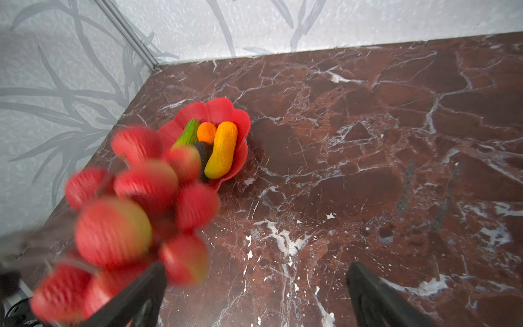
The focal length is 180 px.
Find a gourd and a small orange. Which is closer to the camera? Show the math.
Gourd: at (220, 160), depth ≈ 36.2 cm
Small orange: at (206, 132), depth ≈ 40.7 cm
Depths: 36.2 < 40.7
Closer: gourd
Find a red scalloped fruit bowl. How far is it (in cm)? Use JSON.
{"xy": [216, 111], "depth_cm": 43.9}
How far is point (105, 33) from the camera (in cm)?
63.3
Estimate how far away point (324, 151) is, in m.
0.347
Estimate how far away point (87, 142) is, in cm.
63.4
